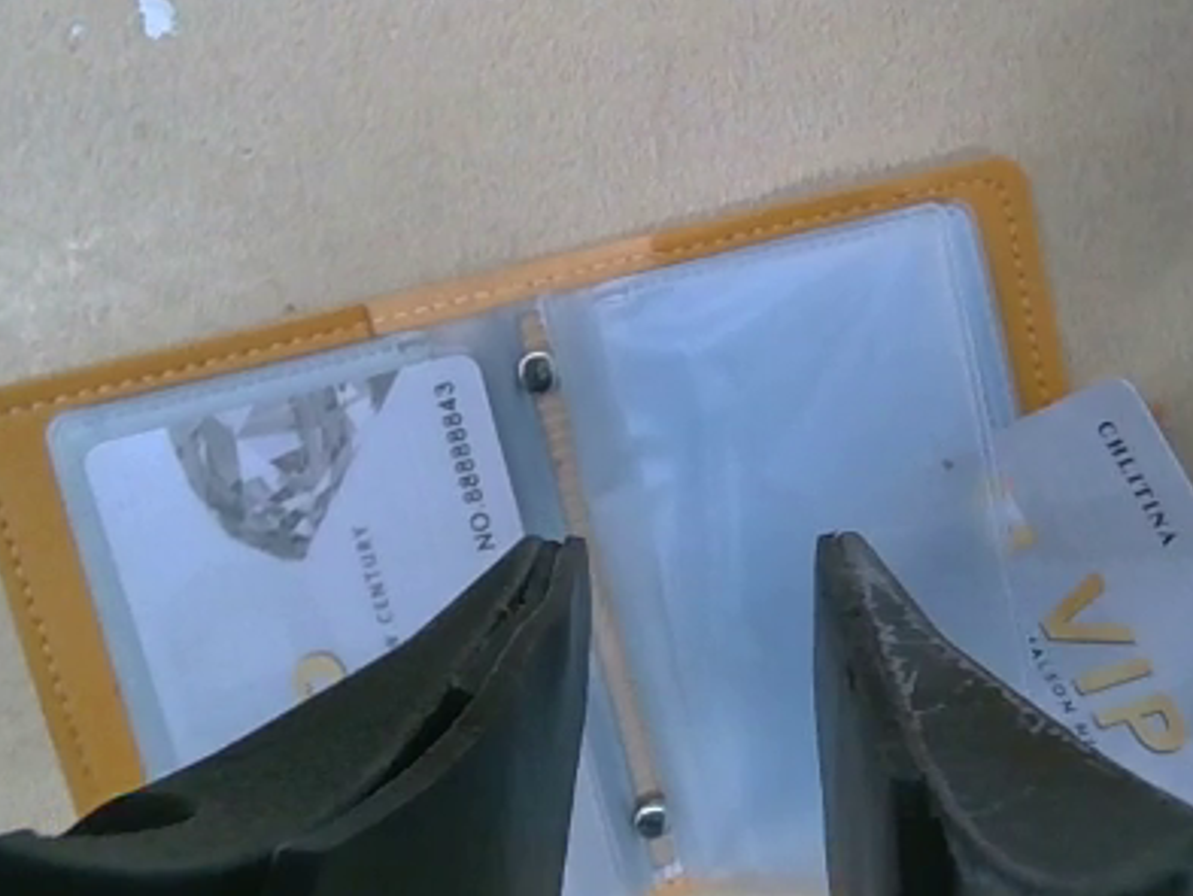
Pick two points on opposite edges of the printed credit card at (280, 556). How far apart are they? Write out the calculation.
Actual size: about 5.8 cm
Edges: (124, 606), (512, 483)
Apparent size = sqrt((512 - 124)^2 + (606 - 483)^2) = 407 px
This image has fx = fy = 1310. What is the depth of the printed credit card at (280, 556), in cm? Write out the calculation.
Depth = focal length * actual size / apparent size = 1310 * 5.8 / 407 = 18.7 cm
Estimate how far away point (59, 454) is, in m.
0.185
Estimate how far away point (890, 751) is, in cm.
8.4
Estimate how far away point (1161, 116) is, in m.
0.209
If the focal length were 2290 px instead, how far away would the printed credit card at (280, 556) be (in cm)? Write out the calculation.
Depth = focal length * actual size / apparent size = 2290 * 5.8 / 407 = 32.6 cm
